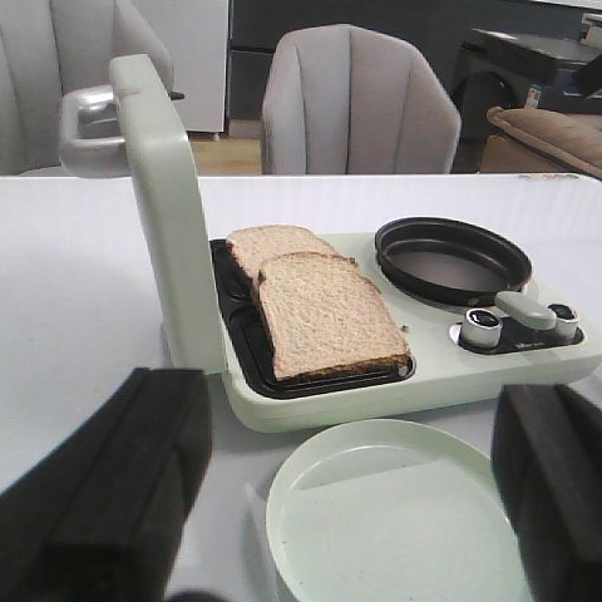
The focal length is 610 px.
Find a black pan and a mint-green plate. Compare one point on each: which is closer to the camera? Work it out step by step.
Black pan: pixel (448, 262), depth ≈ 66.9 cm
Mint-green plate: pixel (384, 511), depth ≈ 42.9 cm
Comparison: 42.9 < 66.9
Closer to the camera: mint-green plate
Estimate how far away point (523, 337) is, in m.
0.55
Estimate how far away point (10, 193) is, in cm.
79.1
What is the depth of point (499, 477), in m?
0.11
